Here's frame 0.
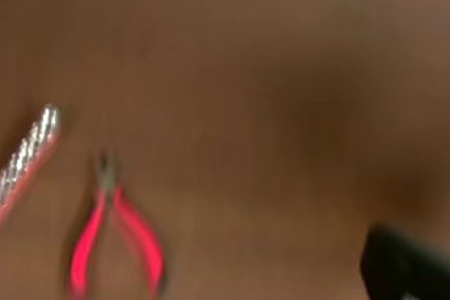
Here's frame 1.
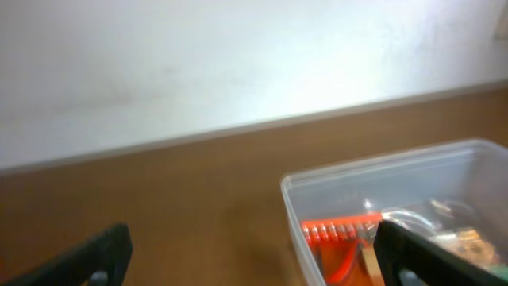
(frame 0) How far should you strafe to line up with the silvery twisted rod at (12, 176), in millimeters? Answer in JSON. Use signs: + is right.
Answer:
{"right_mm": -116}
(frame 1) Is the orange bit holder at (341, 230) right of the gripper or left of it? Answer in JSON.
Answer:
{"estimate": "right"}
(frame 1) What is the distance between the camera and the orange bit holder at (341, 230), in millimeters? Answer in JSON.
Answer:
{"estimate_mm": 350}
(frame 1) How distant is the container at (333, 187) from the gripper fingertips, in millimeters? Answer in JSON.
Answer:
{"estimate_mm": 299}
